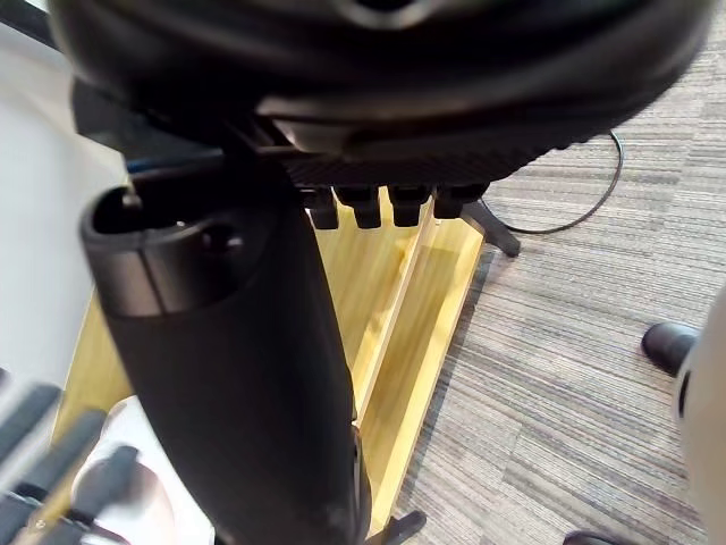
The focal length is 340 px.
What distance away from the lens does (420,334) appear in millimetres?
566

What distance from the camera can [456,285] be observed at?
22.10 inches

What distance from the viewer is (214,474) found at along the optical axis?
7.1cm

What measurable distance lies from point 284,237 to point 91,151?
1.360 feet

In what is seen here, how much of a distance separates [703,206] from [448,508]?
61.5 centimetres

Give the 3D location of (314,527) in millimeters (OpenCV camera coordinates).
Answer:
(-13, 58, 79)

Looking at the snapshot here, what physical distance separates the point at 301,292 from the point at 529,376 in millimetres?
588

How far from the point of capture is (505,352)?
0.590 m

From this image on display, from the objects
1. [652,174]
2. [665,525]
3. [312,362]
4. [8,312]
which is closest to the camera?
[312,362]

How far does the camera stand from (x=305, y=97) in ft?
0.163

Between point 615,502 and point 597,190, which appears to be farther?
point 597,190

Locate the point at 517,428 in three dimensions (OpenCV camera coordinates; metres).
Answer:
(0.239, 0.248, 0.557)

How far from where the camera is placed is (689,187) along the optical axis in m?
0.485

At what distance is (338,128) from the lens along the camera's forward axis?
0.055 metres

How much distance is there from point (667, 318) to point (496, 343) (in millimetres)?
239

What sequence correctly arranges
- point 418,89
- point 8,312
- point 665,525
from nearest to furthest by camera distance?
point 418,89 → point 8,312 → point 665,525

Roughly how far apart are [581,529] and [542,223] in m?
0.470

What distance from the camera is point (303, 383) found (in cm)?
6.9

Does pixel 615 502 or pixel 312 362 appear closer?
pixel 312 362

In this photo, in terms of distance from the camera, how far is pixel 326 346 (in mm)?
74

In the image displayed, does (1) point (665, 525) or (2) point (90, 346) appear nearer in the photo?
(2) point (90, 346)

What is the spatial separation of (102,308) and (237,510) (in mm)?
53

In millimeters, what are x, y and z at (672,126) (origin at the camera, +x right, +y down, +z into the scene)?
(456, -228, 511)
